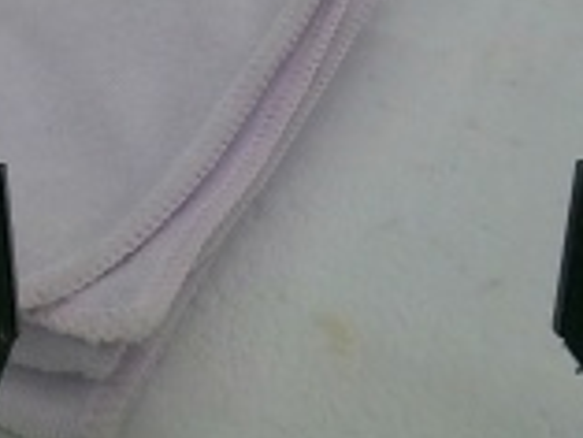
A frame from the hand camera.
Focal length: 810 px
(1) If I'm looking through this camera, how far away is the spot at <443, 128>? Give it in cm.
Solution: 21.7 cm
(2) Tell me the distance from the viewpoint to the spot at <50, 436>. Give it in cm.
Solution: 15.2 cm
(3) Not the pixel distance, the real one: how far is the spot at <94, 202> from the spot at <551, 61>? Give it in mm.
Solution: 142 mm
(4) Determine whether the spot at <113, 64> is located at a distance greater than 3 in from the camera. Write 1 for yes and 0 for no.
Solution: 1
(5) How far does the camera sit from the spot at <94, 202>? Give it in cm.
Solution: 15.9 cm
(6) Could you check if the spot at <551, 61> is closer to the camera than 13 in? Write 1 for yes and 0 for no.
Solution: 1
